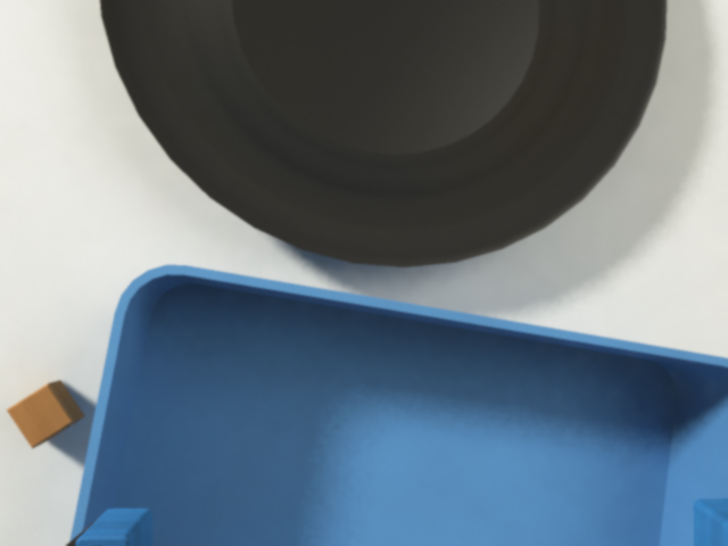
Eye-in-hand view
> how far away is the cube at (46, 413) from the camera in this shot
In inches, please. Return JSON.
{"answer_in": 10.8}
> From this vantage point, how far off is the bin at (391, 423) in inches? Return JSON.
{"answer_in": 12.1}
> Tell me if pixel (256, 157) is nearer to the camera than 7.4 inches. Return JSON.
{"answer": false}
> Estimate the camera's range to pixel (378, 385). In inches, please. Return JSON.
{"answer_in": 12.2}
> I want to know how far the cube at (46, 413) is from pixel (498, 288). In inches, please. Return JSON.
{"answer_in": 7.8}
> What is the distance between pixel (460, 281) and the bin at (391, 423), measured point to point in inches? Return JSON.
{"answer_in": 2.8}
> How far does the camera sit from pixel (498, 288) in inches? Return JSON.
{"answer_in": 12.7}
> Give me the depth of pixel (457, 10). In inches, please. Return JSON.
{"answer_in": 12.8}
